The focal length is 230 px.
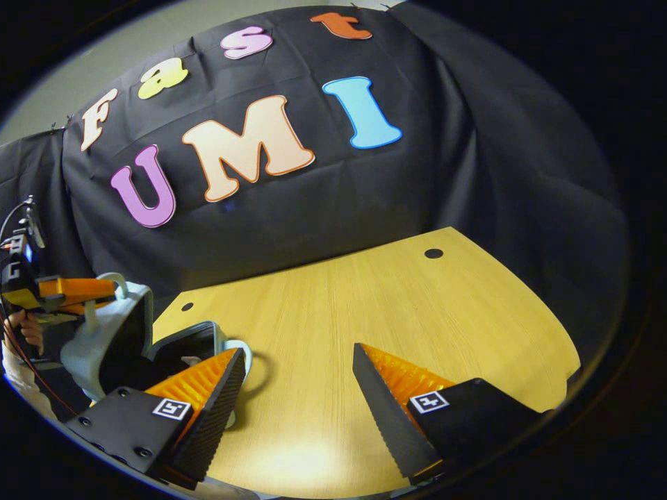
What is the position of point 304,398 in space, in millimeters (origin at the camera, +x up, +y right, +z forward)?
(-295, -38, 306)

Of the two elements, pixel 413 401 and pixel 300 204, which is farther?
pixel 300 204

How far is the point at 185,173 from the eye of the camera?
0.597 metres

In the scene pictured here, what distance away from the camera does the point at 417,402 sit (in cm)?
6.8

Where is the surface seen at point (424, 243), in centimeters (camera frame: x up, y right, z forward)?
(2.7, 31.9, 72.8)

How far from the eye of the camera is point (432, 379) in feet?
0.301

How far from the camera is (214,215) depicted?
26.34 inches

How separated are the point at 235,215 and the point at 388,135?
1.968 ft

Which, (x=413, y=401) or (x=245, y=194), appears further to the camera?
(x=245, y=194)

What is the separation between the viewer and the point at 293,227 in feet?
2.389

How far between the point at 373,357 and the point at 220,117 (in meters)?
0.832

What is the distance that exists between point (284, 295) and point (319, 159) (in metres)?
0.494

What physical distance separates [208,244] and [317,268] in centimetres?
40.9

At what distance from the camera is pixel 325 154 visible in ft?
2.125

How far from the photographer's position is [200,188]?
0.625 metres

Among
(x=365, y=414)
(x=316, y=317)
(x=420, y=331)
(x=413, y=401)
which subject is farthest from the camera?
(x=316, y=317)

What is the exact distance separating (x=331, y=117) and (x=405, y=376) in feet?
2.499

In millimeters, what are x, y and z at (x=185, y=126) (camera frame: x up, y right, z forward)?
(511, -493, 541)

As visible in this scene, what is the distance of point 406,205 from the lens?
0.740 m

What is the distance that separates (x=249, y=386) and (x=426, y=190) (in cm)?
83.1

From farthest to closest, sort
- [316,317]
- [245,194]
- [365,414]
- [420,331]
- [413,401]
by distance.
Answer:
[245,194] > [316,317] > [420,331] > [365,414] > [413,401]

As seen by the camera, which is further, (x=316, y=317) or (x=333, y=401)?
(x=316, y=317)

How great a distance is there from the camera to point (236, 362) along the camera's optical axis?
118mm
